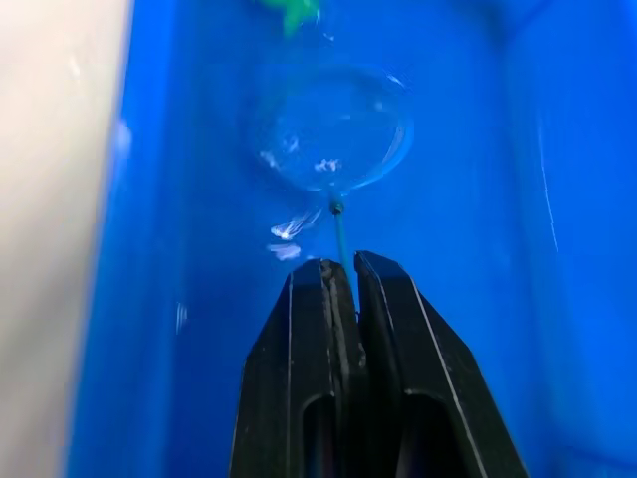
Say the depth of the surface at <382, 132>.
approximately 0.157 m
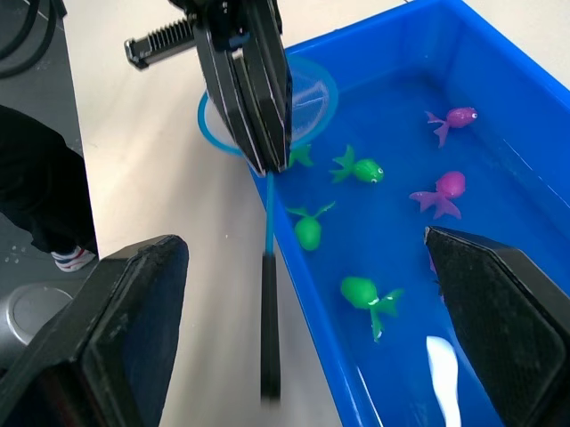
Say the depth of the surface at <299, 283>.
approximately 0.169 m
